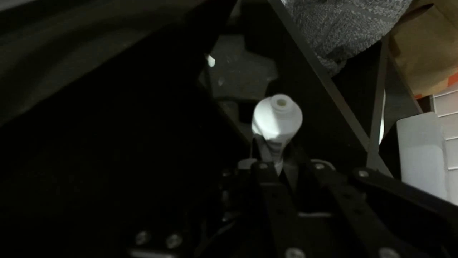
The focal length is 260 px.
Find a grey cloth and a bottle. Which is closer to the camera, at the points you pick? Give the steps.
Grey cloth: pixel (342, 25), depth ≈ 36.1 cm
Bottle: pixel (277, 115), depth ≈ 14.7 cm
Comparison: 14.7 < 36.1
Answer: bottle
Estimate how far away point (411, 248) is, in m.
0.072
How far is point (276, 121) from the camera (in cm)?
14.8
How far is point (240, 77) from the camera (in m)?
0.270
